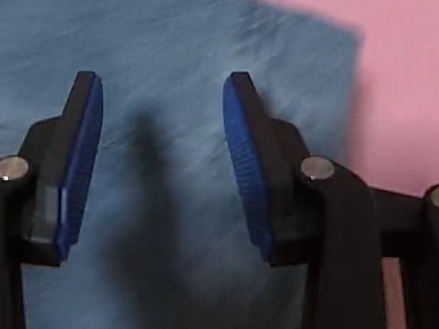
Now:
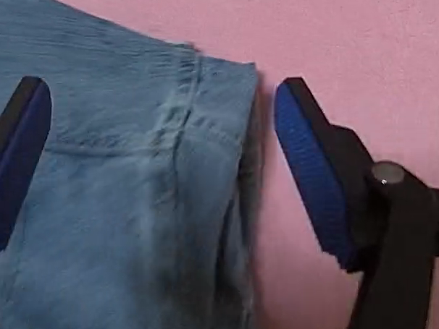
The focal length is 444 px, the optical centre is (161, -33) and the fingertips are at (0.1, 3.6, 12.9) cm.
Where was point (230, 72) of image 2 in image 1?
[322, 37]
